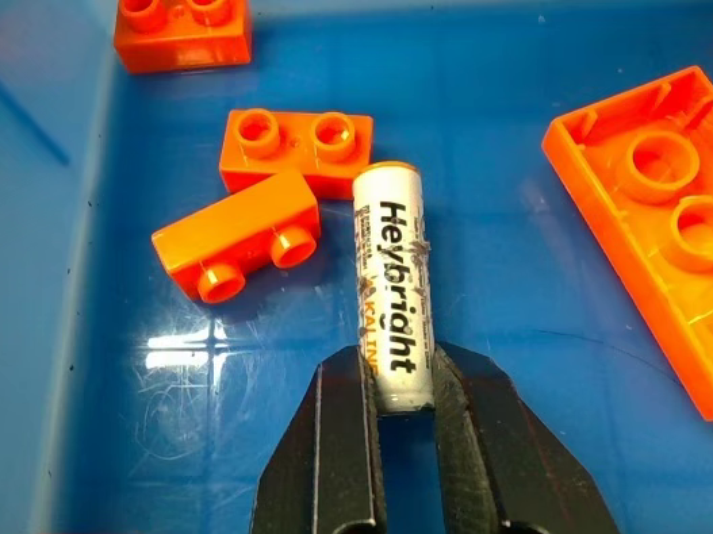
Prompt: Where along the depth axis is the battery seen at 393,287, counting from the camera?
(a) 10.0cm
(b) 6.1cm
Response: a

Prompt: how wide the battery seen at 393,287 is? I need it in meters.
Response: 0.014m.

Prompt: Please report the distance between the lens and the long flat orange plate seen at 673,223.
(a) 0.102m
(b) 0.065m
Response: a

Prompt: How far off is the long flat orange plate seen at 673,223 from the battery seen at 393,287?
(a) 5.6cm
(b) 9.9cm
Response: a

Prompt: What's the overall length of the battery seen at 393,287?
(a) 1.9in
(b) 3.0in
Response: a

